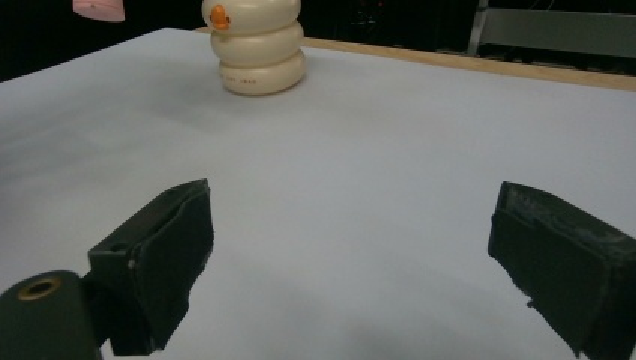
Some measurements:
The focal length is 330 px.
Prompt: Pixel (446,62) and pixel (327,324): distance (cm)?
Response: 41.6 cm

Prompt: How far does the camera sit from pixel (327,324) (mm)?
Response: 160 mm

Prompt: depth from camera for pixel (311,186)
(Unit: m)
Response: 0.240 m

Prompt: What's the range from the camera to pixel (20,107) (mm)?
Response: 390 mm

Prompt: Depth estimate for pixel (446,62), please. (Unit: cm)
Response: 45.4 cm

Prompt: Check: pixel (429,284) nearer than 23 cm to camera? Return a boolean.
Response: true

